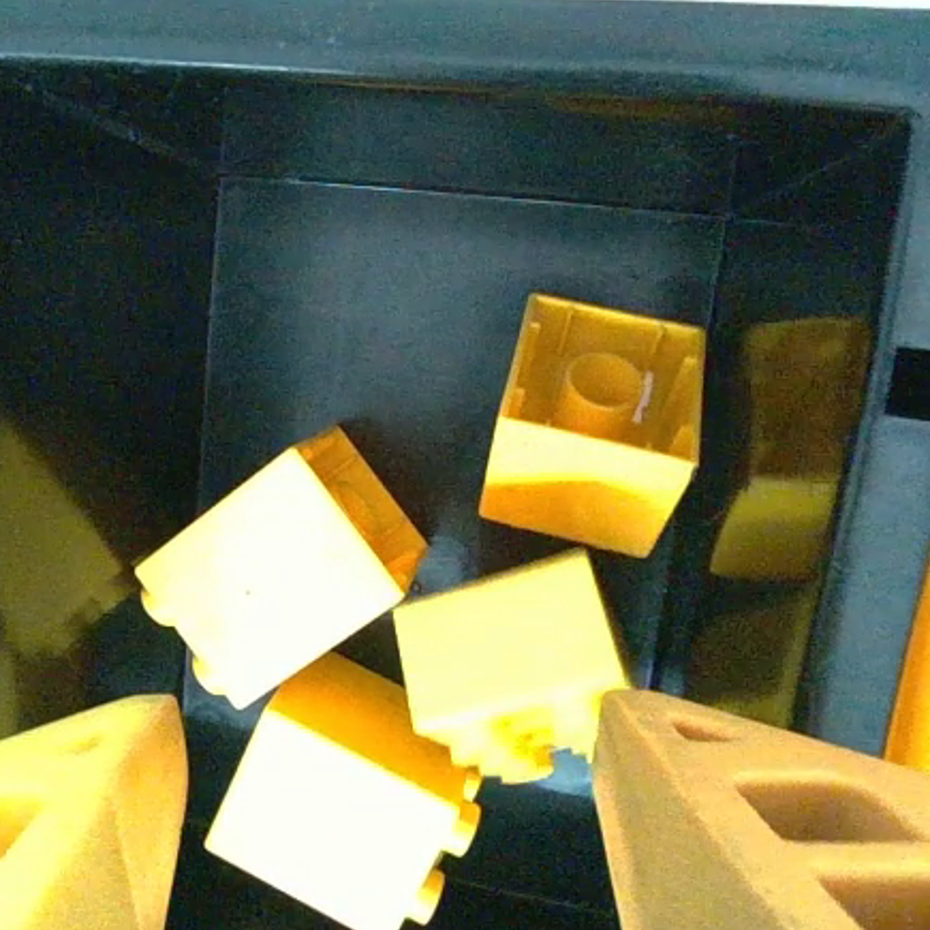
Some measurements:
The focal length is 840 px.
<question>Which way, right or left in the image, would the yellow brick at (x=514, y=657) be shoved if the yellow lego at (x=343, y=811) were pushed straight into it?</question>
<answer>Right</answer>
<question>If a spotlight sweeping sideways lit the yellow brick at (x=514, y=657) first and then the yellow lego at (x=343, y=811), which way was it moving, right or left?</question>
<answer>Left</answer>
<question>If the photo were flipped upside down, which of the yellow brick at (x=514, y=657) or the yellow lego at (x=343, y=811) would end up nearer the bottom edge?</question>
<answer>The yellow brick</answer>
